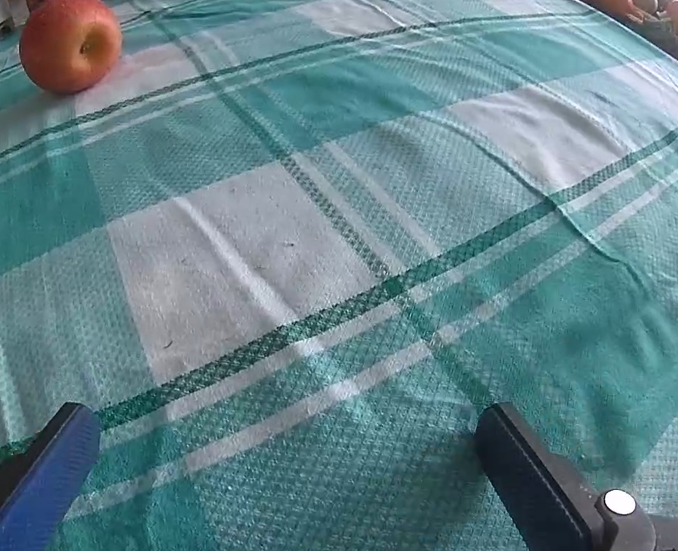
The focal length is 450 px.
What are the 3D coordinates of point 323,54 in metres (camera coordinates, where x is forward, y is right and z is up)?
(0.250, -0.007, 0.134)

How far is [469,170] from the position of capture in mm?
183

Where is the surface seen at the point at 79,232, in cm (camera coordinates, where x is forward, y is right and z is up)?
(15.6, -10.2, 1.8)

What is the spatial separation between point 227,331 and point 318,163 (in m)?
0.09

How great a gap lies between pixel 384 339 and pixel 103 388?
3.36 inches

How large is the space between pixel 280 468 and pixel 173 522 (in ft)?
0.10

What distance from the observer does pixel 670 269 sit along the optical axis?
0.15m

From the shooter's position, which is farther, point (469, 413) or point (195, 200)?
point (195, 200)

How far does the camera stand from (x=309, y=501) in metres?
0.10

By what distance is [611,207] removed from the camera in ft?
0.57

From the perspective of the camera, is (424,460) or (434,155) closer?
(424,460)

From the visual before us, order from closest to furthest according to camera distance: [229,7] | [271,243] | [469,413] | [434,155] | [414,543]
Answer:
[414,543] → [469,413] → [271,243] → [434,155] → [229,7]

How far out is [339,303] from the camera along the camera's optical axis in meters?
0.14

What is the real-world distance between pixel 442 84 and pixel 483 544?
0.726 ft

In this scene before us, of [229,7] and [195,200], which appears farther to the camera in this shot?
[229,7]

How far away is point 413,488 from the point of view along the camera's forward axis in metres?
0.10

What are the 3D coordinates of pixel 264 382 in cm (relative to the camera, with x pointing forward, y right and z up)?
(12.1, -2.0, -3.0)

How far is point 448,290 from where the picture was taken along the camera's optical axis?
0.14 m

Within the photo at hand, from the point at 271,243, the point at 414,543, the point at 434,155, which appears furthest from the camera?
the point at 434,155

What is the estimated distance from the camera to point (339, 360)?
0.13m

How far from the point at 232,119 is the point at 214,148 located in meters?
0.03

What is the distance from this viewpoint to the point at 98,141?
0.644 feet

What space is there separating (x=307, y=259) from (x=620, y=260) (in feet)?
0.40
